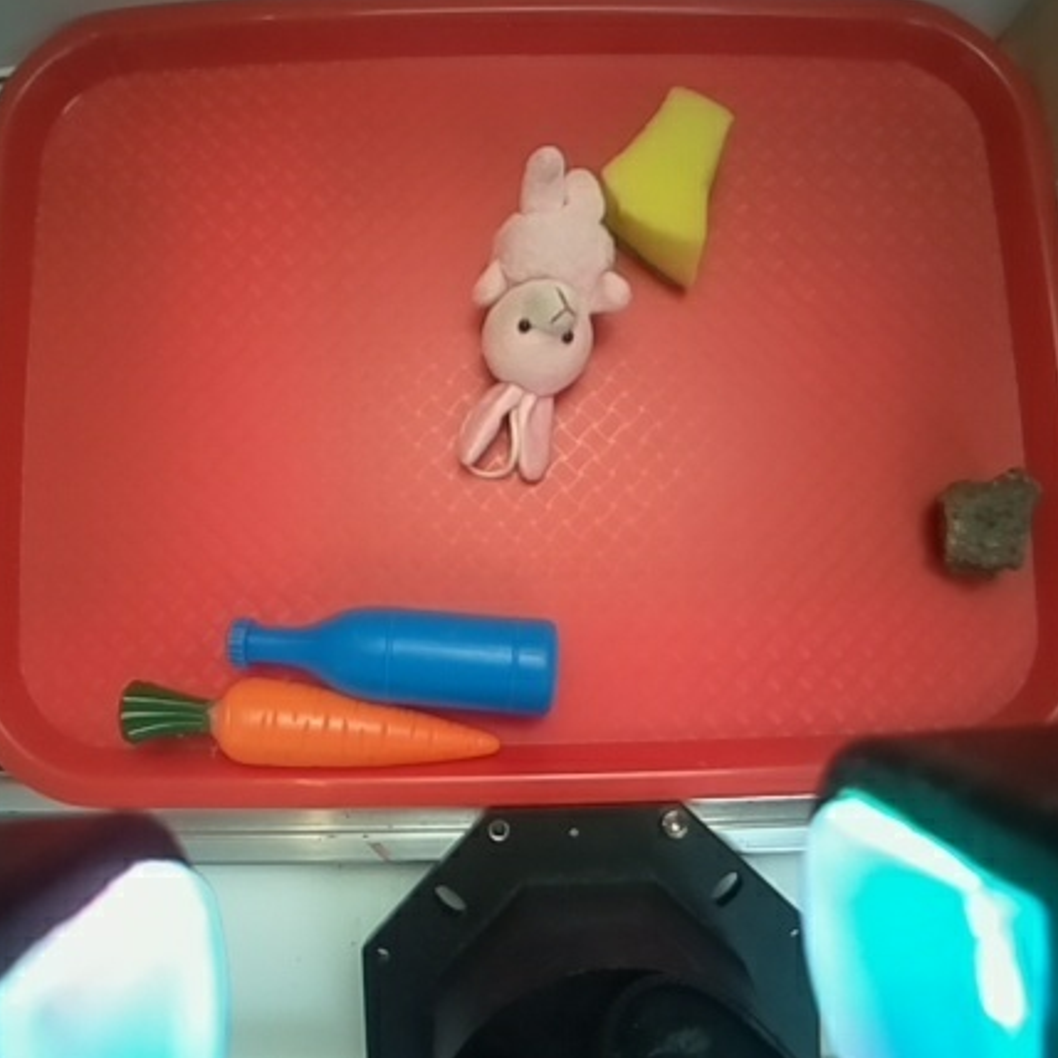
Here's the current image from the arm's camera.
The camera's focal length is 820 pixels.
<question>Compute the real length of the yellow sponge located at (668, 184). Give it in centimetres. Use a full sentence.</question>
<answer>Tip to tip, the yellow sponge located at (668, 184) measures about 6.2 centimetres.</answer>
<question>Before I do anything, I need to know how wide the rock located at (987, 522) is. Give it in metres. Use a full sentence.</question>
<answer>From the image, the width of the rock located at (987, 522) is estimated at 0.032 metres.</answer>
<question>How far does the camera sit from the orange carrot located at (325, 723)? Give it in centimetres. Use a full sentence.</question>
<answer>The orange carrot located at (325, 723) has a depth from the camera of 27.1 centimetres.</answer>
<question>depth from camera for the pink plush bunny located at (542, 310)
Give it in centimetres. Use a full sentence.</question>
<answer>The z-distance from the camera to the pink plush bunny located at (542, 310) is 27.4 centimetres.</answer>
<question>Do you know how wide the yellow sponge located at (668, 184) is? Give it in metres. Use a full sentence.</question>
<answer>Measured across, the yellow sponge located at (668, 184) comes to 0.039 metres.</answer>
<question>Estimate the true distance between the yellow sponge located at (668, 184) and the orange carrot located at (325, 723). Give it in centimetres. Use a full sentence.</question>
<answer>The distance of the yellow sponge located at (668, 184) from the orange carrot located at (325, 723) is about 21.9 centimetres.</answer>
